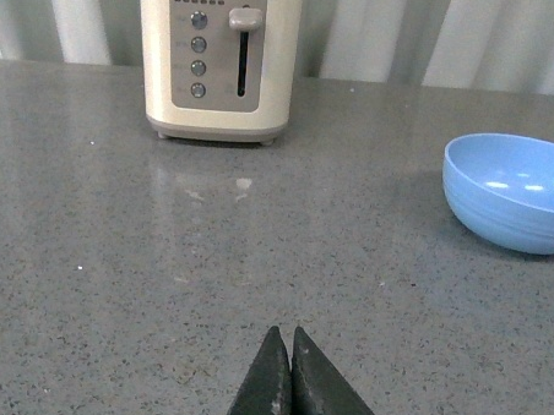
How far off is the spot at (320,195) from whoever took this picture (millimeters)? I'd estimate 442 millimeters.
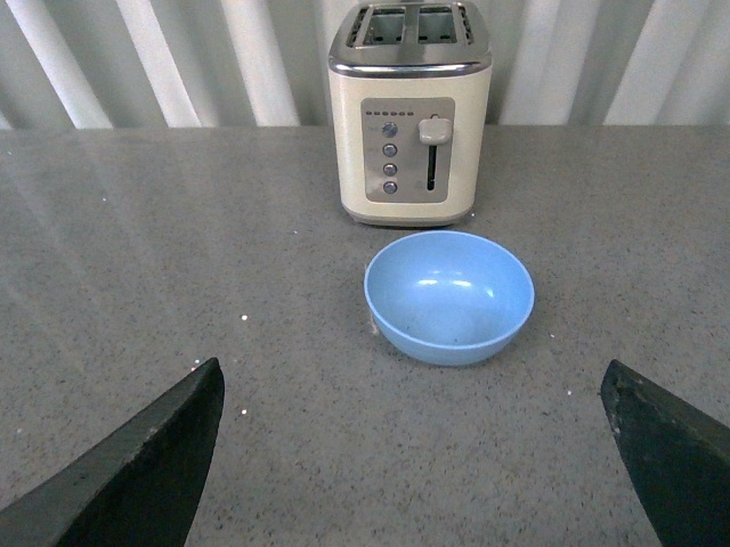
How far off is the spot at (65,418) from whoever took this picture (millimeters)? I'd estimate 351 millimeters.
